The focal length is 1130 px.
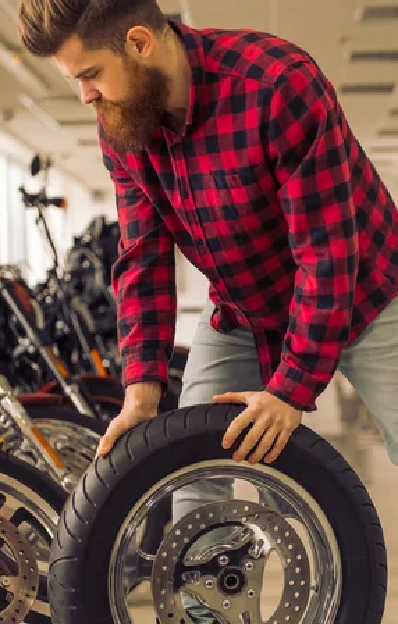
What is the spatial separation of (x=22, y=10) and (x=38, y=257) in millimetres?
18726

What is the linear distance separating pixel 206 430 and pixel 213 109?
23.5 inches

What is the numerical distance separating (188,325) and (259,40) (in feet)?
63.1

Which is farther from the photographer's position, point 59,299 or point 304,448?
point 59,299

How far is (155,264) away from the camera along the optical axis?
2.36 m

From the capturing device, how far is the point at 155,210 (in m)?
2.36

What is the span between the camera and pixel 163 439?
209 cm

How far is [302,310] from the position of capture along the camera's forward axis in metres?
2.06

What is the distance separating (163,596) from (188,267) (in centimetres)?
2233

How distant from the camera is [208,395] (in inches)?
94.8

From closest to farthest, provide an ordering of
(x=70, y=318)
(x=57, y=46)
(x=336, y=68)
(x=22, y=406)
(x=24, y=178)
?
1. (x=57, y=46)
2. (x=22, y=406)
3. (x=70, y=318)
4. (x=336, y=68)
5. (x=24, y=178)

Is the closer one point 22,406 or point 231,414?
point 231,414

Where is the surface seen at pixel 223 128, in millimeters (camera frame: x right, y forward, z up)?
(45, 2082, 337)

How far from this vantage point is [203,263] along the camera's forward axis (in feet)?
7.41

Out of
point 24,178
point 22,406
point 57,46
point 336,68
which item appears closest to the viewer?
point 57,46

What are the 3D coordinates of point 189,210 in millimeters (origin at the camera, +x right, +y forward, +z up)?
(-17, 2174, 195)

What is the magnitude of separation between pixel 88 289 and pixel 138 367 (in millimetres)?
3018

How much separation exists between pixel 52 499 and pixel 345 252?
0.84 m

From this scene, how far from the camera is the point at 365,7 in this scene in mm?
10195

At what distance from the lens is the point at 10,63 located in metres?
12.5

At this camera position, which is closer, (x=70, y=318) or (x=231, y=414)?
(x=231, y=414)

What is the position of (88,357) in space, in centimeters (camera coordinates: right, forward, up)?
(-48, 484, -20)

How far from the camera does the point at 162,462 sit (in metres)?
2.09
